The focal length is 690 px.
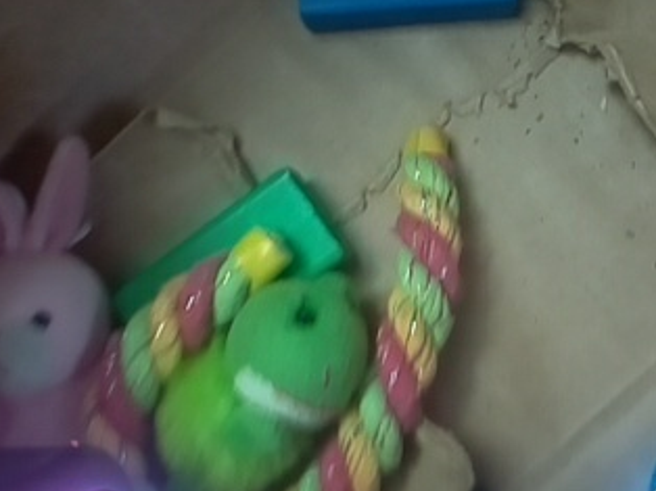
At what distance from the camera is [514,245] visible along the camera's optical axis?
0.659 feet

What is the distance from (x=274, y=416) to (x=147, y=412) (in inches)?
1.36

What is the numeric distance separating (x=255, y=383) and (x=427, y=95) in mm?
102

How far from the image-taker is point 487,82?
0.20m

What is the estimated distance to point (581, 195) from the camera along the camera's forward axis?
200mm

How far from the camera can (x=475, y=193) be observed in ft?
0.67

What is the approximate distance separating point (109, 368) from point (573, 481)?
129 mm

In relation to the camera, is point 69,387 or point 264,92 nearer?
point 69,387

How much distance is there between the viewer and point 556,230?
0.20 m

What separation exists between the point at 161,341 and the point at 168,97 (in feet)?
0.27

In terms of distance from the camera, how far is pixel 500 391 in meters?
0.20

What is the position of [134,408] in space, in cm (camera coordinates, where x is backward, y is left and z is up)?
(-17.2, 4.8, -4.0)

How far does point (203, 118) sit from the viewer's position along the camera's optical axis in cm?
21.3

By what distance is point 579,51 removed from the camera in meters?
0.20

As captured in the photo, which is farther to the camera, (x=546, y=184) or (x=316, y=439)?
(x=546, y=184)

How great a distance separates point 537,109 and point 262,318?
106 mm

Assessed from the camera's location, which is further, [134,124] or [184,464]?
[134,124]

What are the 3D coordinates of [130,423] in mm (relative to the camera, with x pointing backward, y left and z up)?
(-172, 49, -44)

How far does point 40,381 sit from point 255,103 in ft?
0.33

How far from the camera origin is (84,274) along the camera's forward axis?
0.610 ft

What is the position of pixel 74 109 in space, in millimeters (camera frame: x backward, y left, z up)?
(-209, 76, 41)
